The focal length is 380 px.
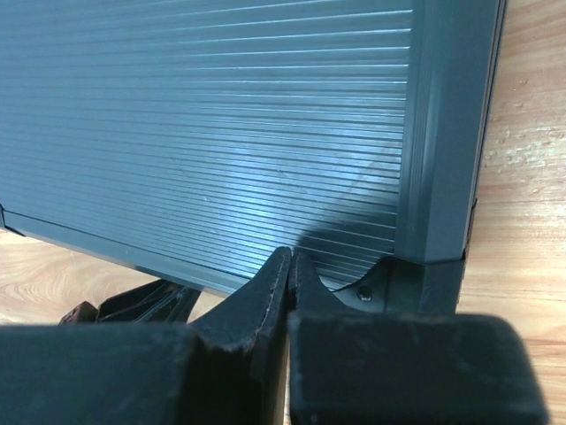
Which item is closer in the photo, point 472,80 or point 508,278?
point 472,80

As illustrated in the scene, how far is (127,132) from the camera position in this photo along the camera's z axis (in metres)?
0.182

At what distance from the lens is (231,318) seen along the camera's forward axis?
3.16 inches

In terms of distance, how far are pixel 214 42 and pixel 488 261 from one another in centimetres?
18.1

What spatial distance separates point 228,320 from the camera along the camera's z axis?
0.258 ft

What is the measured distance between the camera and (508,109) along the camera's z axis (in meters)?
0.181

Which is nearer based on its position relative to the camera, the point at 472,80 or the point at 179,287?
the point at 472,80

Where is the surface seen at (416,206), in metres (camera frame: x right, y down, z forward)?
(0.044, -0.002, 0.121)

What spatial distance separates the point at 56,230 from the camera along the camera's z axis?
0.238 m

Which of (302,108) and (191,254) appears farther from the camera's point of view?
(191,254)

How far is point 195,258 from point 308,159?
0.259ft

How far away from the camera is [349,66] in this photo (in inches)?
4.76

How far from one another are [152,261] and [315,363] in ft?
0.599

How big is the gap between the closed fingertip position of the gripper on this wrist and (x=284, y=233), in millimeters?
10

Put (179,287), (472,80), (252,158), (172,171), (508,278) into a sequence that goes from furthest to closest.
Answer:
(179,287) → (508,278) → (172,171) → (252,158) → (472,80)

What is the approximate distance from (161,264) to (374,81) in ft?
0.453

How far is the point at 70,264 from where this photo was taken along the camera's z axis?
17.19 inches

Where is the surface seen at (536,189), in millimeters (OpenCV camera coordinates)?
(130, -12, 186)

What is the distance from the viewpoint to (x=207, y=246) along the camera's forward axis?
6.97 inches

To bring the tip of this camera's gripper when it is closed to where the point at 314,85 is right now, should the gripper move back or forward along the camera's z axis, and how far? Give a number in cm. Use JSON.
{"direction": "back", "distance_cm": 2.0}

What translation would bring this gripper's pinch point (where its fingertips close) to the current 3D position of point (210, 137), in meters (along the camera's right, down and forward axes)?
(-0.033, -0.048, 0.009)

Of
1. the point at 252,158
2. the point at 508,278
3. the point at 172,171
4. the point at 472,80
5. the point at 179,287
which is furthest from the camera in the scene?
the point at 179,287

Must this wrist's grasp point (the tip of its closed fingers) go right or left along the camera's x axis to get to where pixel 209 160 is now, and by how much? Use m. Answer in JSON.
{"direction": "left", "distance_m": 0.034}

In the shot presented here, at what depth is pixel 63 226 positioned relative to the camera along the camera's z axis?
0.233 m

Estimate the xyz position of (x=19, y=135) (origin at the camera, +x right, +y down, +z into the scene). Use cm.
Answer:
(-15.3, -4.5, 22.8)

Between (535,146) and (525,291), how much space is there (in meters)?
0.081

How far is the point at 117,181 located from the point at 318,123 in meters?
0.116
